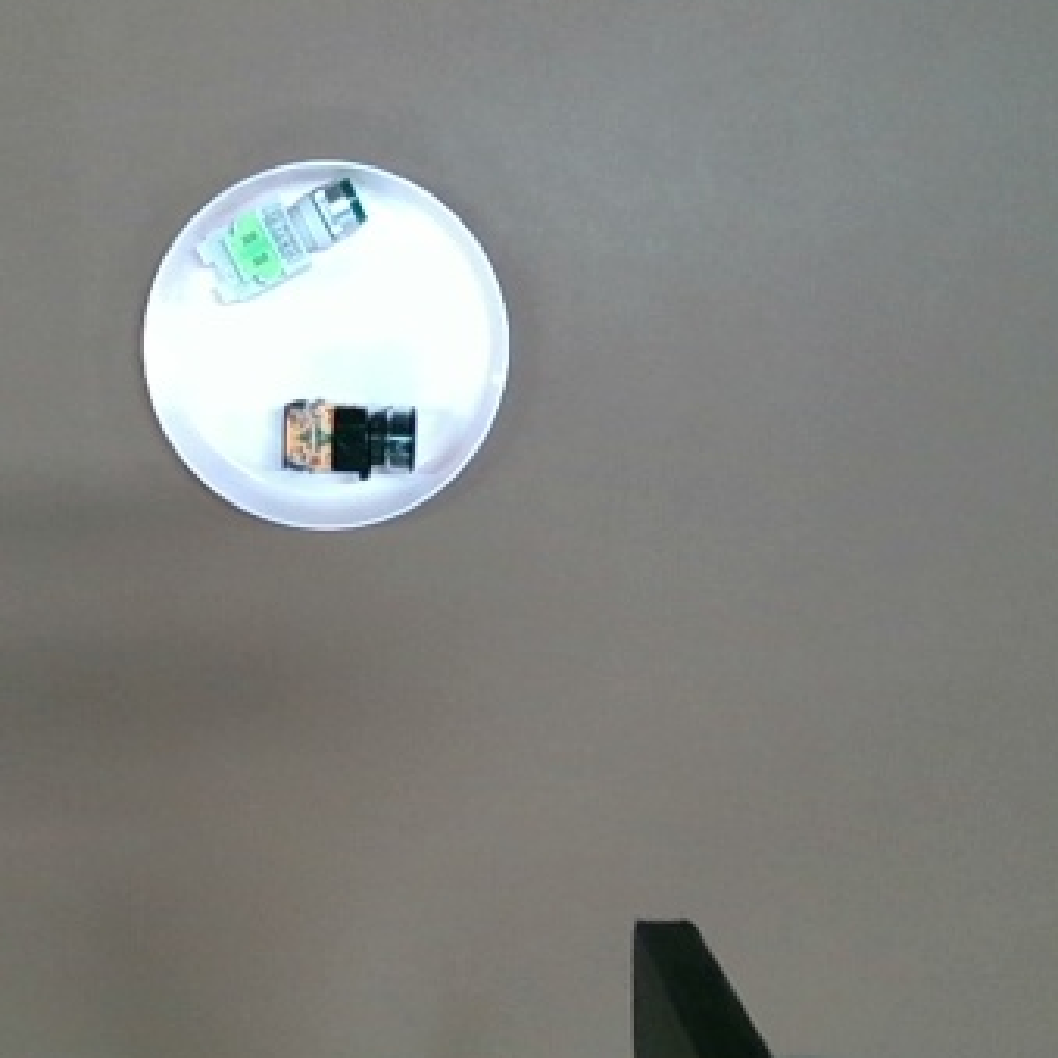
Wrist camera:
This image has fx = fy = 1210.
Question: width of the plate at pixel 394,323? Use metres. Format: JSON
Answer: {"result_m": 0.183}

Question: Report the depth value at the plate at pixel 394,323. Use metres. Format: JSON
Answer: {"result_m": 0.615}

